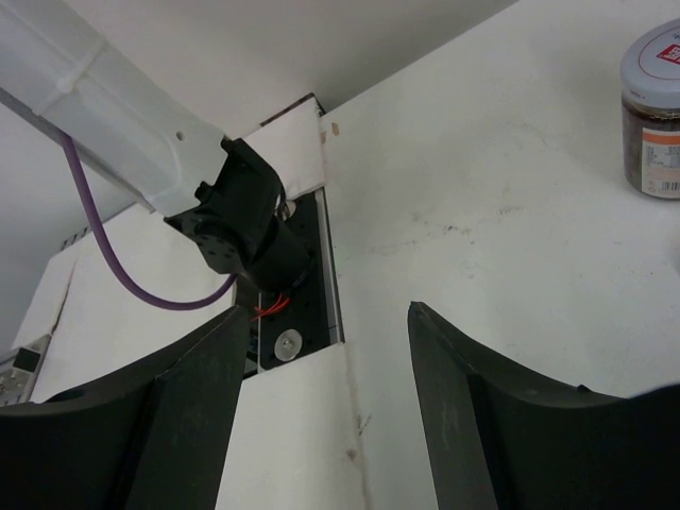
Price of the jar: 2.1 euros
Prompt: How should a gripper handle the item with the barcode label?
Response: Grip its sides gently, keep upright

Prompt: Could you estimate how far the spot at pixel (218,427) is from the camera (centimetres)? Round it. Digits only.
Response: 11

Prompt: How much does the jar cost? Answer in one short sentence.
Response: The jar costs 2.1 euros.

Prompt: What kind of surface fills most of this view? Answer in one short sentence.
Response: It is a flat white surface with some stains and scuff marks.

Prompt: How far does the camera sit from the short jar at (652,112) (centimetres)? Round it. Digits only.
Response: 23

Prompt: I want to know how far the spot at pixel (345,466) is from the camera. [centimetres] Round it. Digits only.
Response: 29

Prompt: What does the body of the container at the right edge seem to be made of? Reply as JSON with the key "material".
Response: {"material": "glass"}

